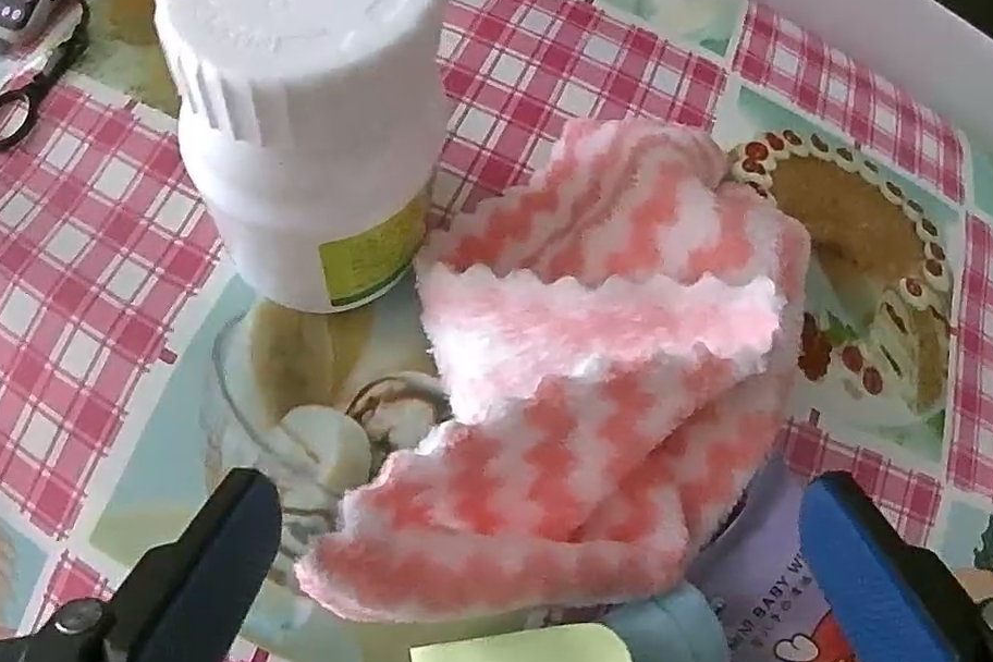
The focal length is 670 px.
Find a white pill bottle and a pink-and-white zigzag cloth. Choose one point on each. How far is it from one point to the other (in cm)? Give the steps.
White pill bottle: pixel (298, 13), depth ≈ 9.4 cm
Pink-and-white zigzag cloth: pixel (613, 317), depth ≈ 13.9 cm
Difference in the image plane ≈ 7.2 cm
Depth difference = 13.9 - 9.4 = 4.5 cm
Distance = √(difference in the image plane² + depth difference²) = √(7.2² + 4.5²) = 8.5 cm
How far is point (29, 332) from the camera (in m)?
0.153
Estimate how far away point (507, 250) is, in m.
0.178
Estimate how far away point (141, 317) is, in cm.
16.5
